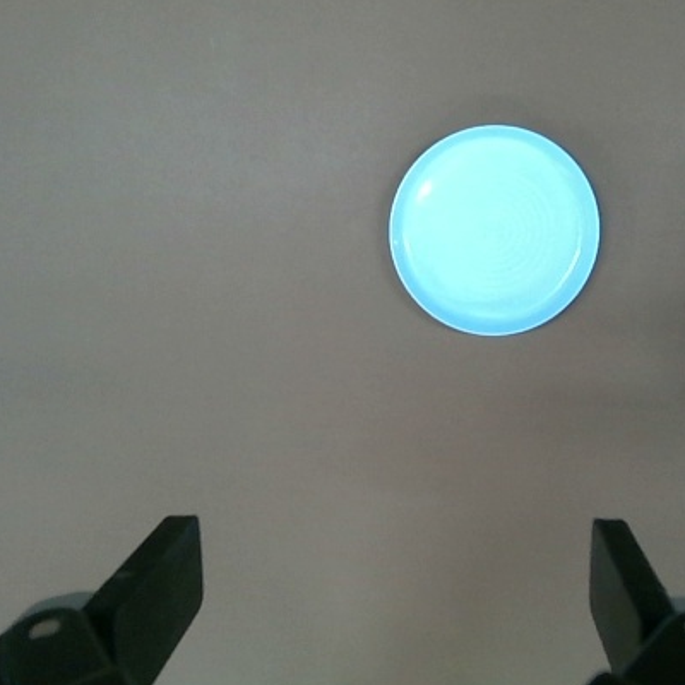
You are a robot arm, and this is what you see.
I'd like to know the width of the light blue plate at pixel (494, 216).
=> around 18.6 centimeters
